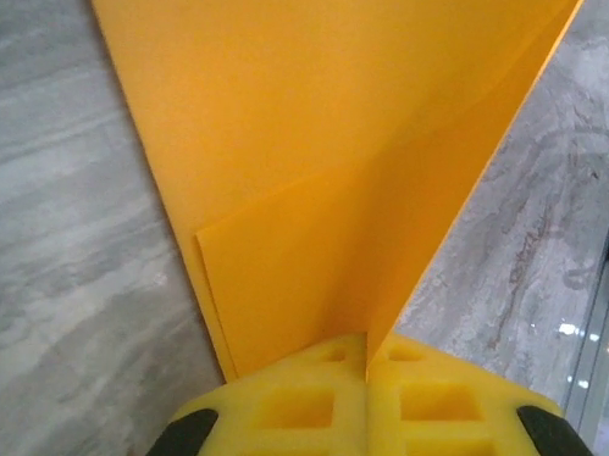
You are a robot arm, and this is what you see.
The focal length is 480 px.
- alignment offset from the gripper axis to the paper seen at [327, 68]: 0.3 inches to the left, 2.0 inches up
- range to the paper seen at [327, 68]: 3.8 inches
